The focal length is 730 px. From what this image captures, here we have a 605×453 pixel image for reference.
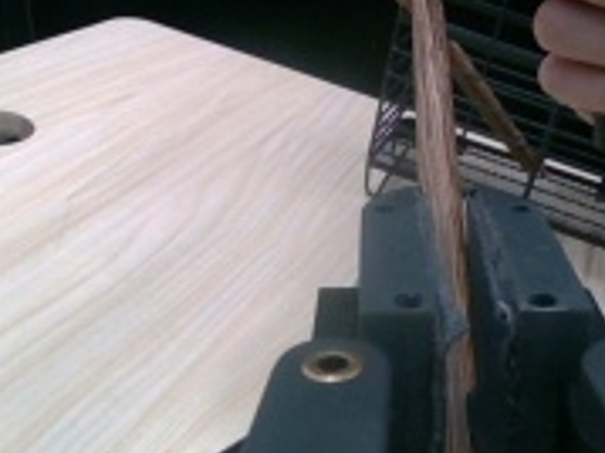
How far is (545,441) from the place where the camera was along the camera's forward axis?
0.073m

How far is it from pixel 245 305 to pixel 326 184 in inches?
5.73

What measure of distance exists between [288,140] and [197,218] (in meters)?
0.132

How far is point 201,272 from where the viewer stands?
0.402 meters

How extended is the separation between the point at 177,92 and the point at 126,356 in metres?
0.293

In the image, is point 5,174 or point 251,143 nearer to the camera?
point 5,174

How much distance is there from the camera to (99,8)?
145.5 cm

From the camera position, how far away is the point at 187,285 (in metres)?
0.392

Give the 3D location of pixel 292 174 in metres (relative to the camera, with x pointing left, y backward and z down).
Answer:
(0.006, -0.508, -0.036)

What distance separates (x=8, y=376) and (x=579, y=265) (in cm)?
34.1

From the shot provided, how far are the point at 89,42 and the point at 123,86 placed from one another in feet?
0.292

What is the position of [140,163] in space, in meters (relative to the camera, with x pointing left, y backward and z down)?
(0.104, -0.486, -0.041)

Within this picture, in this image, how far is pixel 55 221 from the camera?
0.418 meters

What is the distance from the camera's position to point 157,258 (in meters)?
0.406

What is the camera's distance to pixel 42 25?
5.108 feet

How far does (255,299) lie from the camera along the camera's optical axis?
1.277 feet

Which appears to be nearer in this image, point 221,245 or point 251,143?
point 221,245

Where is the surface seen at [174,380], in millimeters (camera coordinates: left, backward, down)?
(56, -335, 68)

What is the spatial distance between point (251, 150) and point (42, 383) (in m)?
0.249

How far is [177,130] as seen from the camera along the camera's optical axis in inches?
21.02
